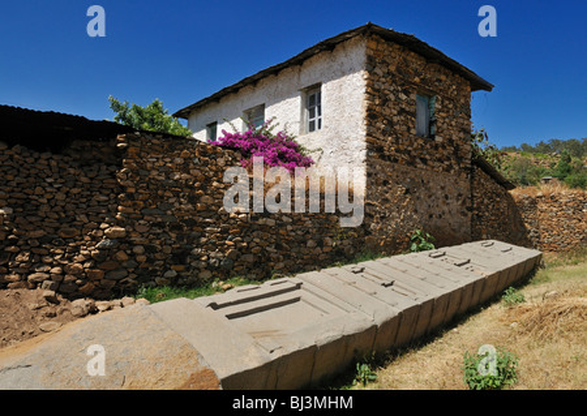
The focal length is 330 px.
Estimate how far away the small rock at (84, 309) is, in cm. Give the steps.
Edges: (69, 308), (96, 308)
Real size ~ 31.9 cm
Size in pixels = 96 - 69 = 27 px
Depth = focal length * real size / size in pixels = 330 * 31.9 / 27 = 389.9 cm
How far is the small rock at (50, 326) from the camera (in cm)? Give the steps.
Edges: (39, 328), (61, 324)
Real size ~ 24.0 cm
Size in pixels = sqrt((61 - 39)**2 + (328 - 324)**2) = 22 px
Depth = focal length * real size / size in pixels = 330 * 24.0 / 22 = 360.0 cm
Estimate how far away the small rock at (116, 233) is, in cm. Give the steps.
Edges: (104, 233), (126, 231)
Real size ~ 29.7 cm
Size in pixels = sqrt((126 - 104)**2 + (233 - 231)**2) = 22 px
Depth = focal length * real size / size in pixels = 330 * 29.7 / 22 = 445.5 cm
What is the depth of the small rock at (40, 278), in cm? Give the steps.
Edges: (27, 277), (49, 277)
Real size ~ 26.8 cm
Size in pixels = 49 - 27 = 22 px
Depth = focal length * real size / size in pixels = 330 * 26.8 / 22 = 402.0 cm
